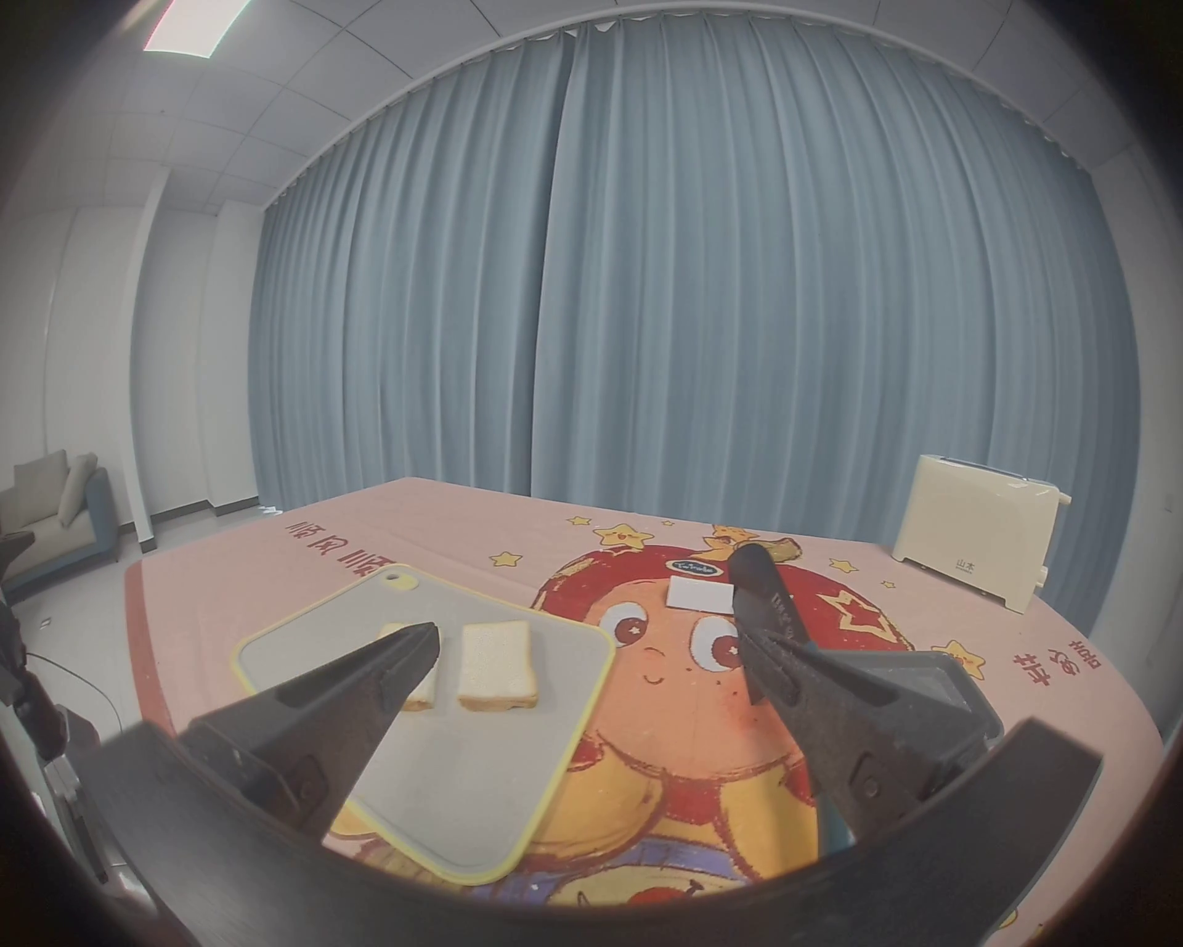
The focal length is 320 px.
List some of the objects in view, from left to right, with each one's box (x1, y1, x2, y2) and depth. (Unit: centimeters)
1. white bread slice: [378, 623, 439, 711], 15.2 cm
2. white bread slice: [458, 620, 538, 711], 18.0 cm

